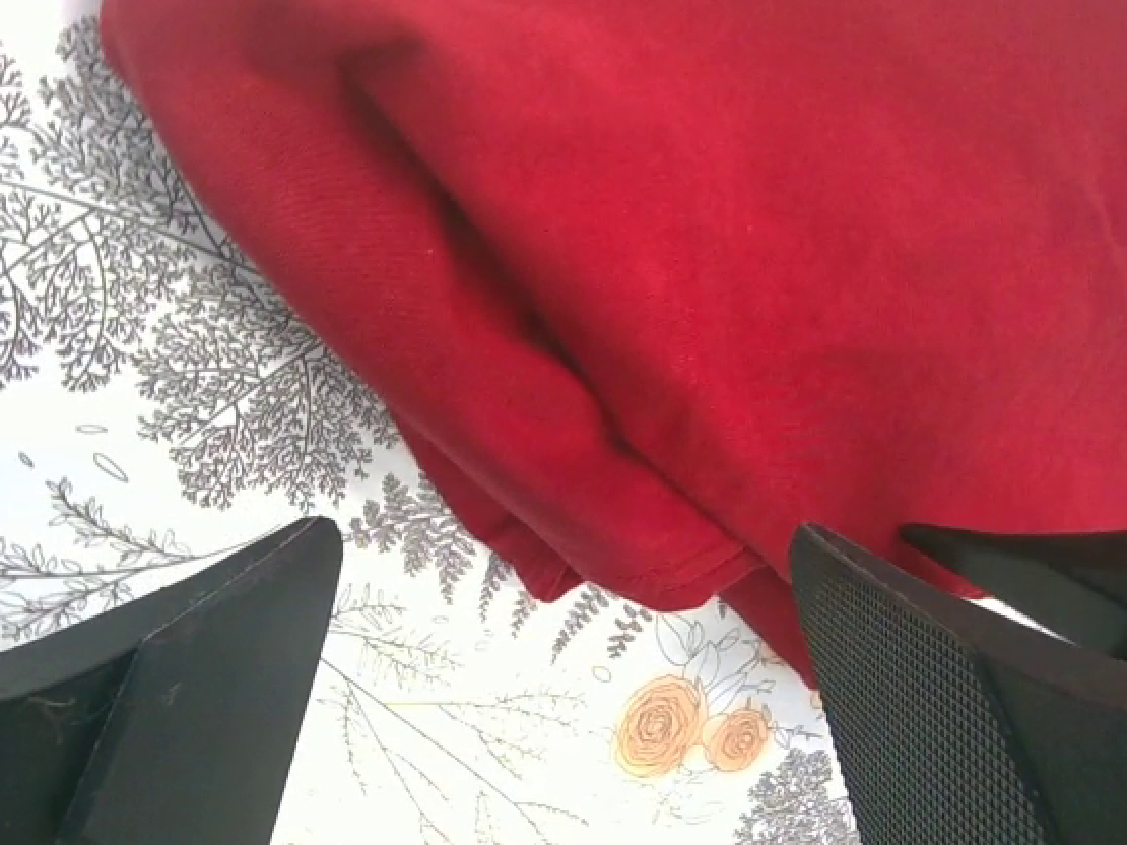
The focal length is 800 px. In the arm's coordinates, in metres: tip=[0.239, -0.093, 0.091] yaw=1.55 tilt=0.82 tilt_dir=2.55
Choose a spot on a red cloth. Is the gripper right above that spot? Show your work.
Red cloth: pixel (705, 252)
Spot straight below the gripper: (468, 486)
Offset right in the image ~ 0.056 m
Offset up in the image ~ 0.053 m
Image right, in the arm's axes = (cos(yaw), sin(yaw)) = (cos(1.55), sin(1.55)) = (0.021, 1.000)
Image up, in the arm's axes = (-sin(yaw), cos(yaw)) = (-1.000, 0.021)
Move = offset right * image right + offset up * image up = 0.056 * (0.021, 1.000) + 0.053 * (-1.000, 0.021) = (-0.052, 0.057) m
New position = tip + move = (0.239, -0.093) + (-0.052, 0.057) = (0.187, -0.036) m
Distance to move = sqrt((-0.052)**2 + 0.057**2) = 0.077 m
Lined up (within 0.02 m)? 0.077 >= 0.02, so no
